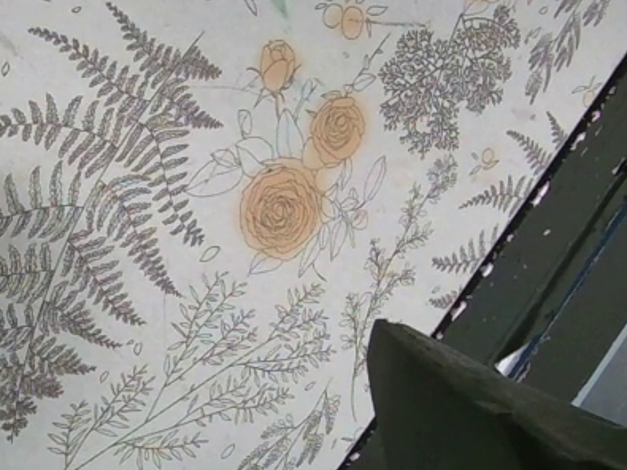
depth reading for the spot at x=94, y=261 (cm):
24.0
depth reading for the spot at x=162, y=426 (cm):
27.2
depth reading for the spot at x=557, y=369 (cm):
41.1
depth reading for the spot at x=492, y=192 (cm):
35.5
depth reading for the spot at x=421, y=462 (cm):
12.3
